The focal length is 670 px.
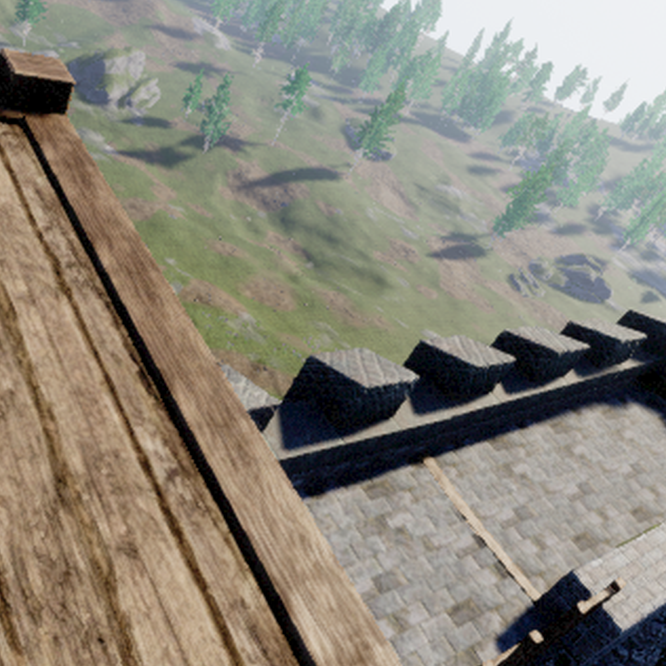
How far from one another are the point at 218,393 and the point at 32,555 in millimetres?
836

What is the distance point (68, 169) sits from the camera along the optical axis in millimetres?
2975

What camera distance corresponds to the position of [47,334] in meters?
2.25

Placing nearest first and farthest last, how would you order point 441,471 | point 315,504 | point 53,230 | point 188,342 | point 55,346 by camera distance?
point 55,346 < point 188,342 < point 53,230 < point 315,504 < point 441,471

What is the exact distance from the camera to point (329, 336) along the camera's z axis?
210 feet

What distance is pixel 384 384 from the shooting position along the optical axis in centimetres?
1090

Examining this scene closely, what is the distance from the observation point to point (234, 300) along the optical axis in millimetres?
59528

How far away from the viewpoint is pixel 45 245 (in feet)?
8.56

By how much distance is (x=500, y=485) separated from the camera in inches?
542

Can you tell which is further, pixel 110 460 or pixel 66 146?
pixel 66 146

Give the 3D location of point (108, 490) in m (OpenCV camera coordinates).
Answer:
(-0.66, 0.45, 1.94)

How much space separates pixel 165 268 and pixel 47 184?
56.4 meters

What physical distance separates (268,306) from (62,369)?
61.3 meters

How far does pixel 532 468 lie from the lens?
14.7m

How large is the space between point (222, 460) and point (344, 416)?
8.86m

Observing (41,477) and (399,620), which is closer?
(41,477)

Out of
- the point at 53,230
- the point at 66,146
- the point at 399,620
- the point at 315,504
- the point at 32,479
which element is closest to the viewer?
the point at 32,479

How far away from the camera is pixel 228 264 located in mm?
65897

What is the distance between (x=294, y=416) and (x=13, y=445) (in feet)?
29.6

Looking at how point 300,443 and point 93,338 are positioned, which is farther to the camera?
point 300,443

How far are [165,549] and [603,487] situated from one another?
1498 centimetres

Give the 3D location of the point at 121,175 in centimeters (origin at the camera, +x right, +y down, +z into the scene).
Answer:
(-2332, -1727, 7015)

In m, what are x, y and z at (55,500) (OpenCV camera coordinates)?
(-0.77, 0.46, 1.83)
